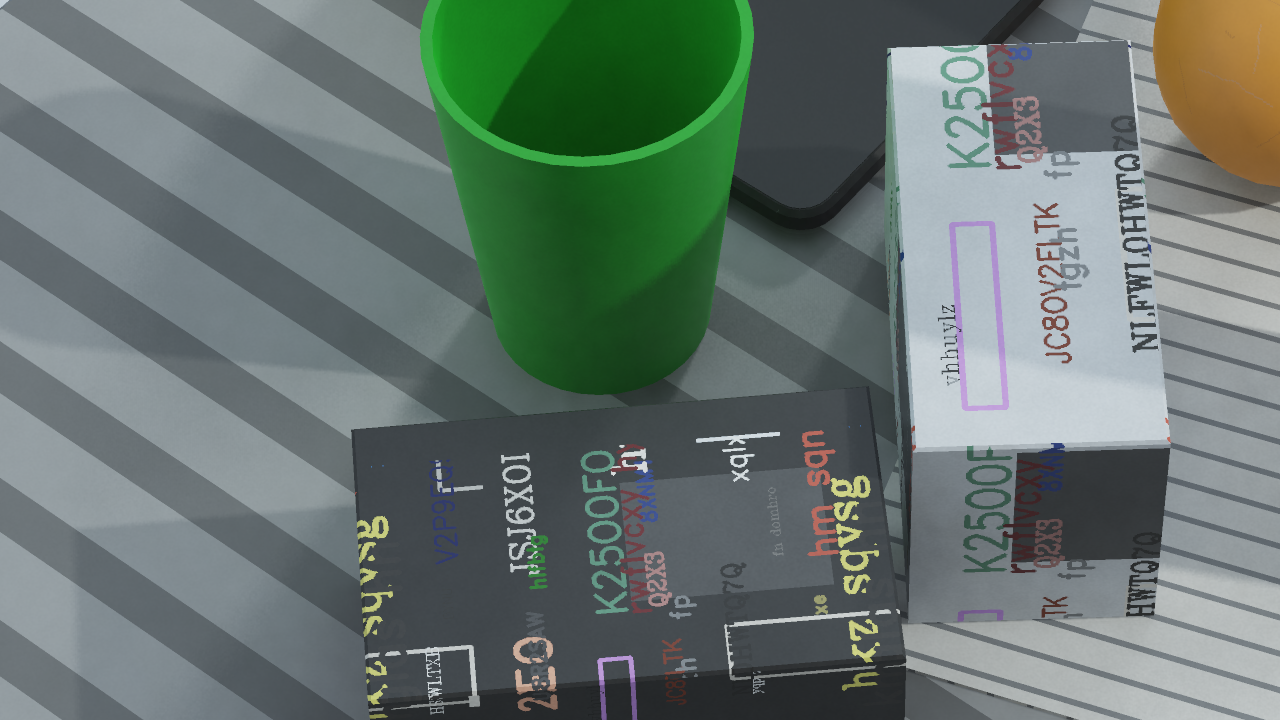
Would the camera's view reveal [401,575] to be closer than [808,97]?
Yes

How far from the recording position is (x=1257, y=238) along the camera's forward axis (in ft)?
4.37

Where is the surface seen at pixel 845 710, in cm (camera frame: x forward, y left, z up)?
(120.1, -4.8, -8.2)

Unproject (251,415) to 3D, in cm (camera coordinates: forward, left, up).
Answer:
(130.7, 9.9, -1.4)

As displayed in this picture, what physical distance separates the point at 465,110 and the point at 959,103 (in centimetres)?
12.2

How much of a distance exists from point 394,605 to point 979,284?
0.530 ft

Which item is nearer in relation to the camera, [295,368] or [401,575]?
[401,575]

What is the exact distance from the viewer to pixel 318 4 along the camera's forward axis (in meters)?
1.39

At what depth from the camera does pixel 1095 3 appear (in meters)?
1.38

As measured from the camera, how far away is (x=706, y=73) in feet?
4.18

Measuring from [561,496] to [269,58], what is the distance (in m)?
0.21

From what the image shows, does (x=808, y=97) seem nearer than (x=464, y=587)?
No

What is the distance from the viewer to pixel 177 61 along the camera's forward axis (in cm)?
137.7

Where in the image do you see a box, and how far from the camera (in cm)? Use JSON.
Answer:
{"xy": [1023, 333], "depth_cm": 122.2}

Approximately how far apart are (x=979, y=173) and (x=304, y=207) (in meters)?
0.20

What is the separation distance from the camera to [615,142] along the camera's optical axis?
131.5 centimetres

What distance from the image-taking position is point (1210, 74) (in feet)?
4.26

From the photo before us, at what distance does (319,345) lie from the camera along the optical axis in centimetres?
132.0
